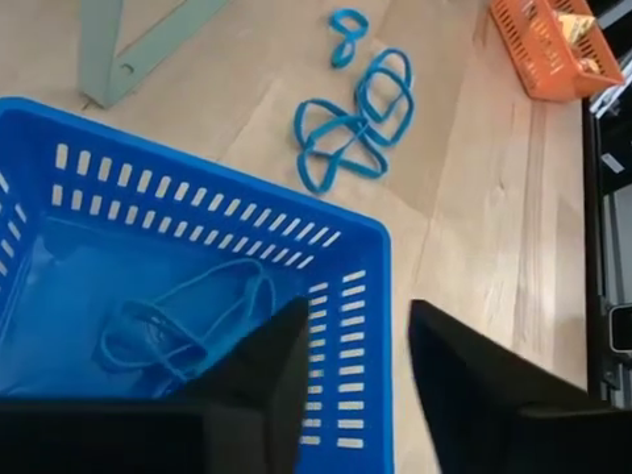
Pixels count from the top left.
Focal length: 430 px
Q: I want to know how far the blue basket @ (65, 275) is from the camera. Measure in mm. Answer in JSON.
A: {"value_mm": 175}
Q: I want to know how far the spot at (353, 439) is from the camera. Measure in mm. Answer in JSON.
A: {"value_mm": 171}
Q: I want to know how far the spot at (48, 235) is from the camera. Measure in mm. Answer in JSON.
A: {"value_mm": 177}
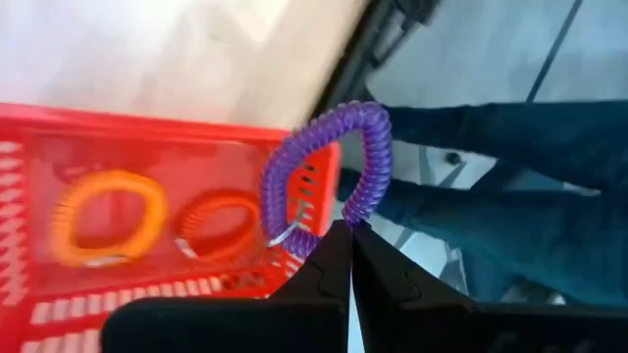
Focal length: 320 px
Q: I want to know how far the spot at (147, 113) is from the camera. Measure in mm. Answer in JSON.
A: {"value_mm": 172}
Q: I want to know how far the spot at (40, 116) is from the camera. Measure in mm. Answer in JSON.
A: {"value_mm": 111}
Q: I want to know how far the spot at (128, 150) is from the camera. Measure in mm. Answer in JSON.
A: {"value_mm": 171}
